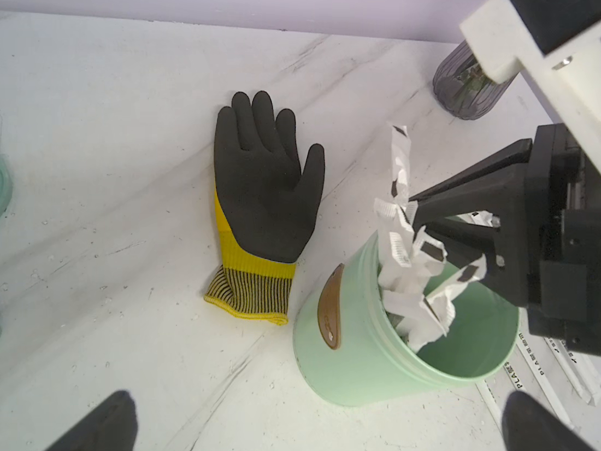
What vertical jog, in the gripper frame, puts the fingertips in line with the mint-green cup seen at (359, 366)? Down by 11.4 cm.
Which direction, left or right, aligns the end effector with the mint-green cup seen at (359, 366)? Right.
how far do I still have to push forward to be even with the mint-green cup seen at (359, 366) ~11.1 cm.
